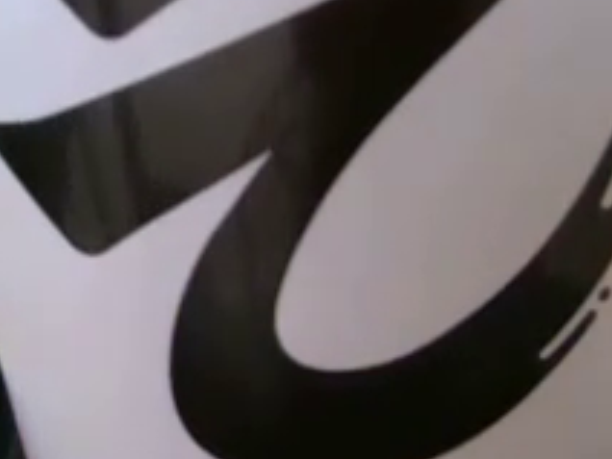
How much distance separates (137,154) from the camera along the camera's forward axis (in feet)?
0.204

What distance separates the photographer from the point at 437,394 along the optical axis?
68mm

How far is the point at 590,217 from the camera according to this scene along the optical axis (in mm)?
65

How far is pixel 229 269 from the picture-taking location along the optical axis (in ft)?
0.211

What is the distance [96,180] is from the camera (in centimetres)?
6.4

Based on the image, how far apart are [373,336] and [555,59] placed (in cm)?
2.1

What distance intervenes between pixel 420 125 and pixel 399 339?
0.050 feet

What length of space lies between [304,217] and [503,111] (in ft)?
0.046

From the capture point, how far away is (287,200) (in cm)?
6.2

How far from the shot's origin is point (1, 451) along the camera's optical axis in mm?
93

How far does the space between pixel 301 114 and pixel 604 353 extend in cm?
3.0

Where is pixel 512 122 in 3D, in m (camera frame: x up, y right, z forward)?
(0.006, 0.013, 0.061)

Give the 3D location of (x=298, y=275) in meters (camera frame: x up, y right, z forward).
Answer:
(-0.003, -0.001, 0.064)

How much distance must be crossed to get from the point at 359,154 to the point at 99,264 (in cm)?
2.0

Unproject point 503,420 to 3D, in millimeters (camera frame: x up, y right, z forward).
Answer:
(-14, 15, 70)

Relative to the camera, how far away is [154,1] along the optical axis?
5.8cm

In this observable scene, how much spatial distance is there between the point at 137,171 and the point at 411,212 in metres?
0.018

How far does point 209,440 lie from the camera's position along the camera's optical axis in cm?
7.0
